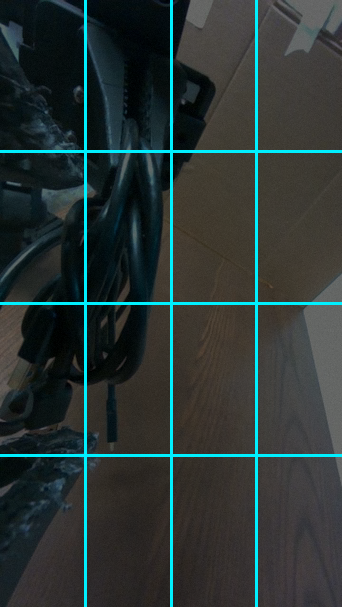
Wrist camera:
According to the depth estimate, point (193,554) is 38.1 centimeters from the camera.
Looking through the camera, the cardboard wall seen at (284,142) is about 84.4 centimeters away.
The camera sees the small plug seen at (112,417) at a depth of 45.6 centimeters.
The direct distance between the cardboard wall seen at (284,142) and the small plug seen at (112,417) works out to 82.5 centimeters.
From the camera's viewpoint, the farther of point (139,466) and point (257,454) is point (257,454).
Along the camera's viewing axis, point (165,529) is 38.5 centimeters out.
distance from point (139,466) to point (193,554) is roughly 12.2 centimeters
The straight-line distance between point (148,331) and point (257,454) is 30.1 centimeters.
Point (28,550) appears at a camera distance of 6.0 centimeters.
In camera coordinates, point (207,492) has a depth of 44.6 centimeters.
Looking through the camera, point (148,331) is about 62.6 centimeters away.
